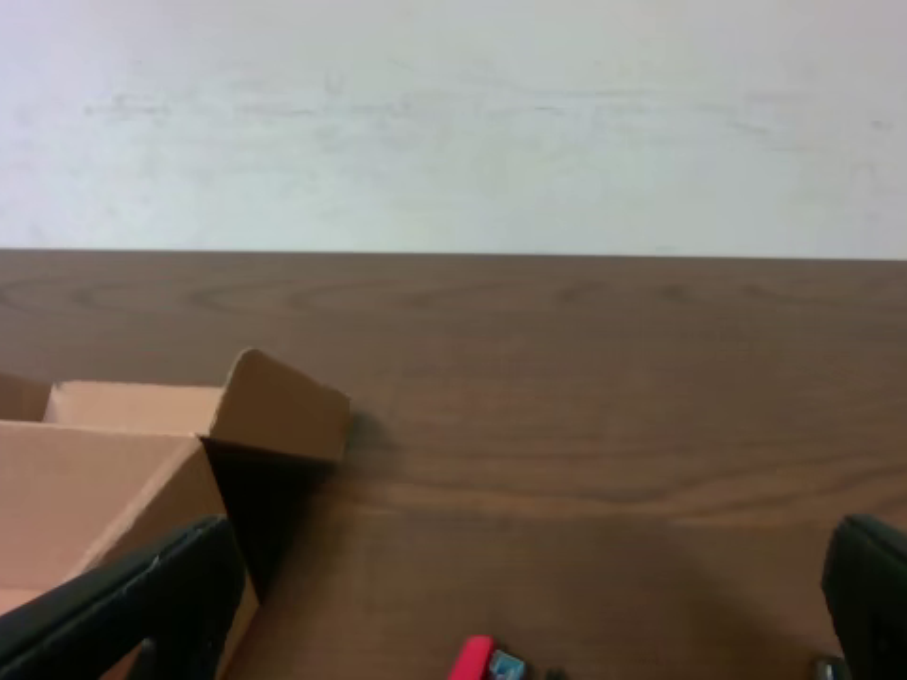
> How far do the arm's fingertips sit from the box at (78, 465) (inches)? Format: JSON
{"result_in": 9.2}
